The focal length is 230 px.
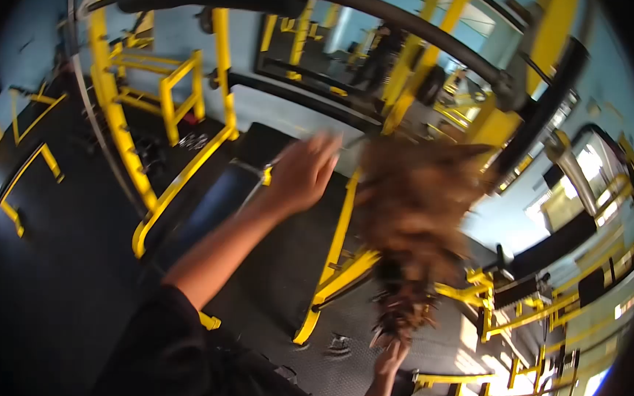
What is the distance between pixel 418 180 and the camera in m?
0.160

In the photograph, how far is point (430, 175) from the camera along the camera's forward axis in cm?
15.4

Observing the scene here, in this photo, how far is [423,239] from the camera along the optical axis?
196 mm

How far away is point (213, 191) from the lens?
3.804 ft

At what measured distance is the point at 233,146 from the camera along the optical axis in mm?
1726

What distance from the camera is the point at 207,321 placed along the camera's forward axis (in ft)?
3.427

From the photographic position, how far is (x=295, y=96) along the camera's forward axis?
5.191 feet

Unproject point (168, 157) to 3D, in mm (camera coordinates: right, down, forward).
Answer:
(-1239, -335, 1572)

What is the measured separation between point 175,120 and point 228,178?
973mm

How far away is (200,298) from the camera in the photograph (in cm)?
29.7

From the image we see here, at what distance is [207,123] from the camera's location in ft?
6.683

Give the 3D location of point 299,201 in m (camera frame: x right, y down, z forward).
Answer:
(-0.028, 0.006, 0.365)

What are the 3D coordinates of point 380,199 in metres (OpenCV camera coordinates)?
(0.058, 0.001, 0.199)
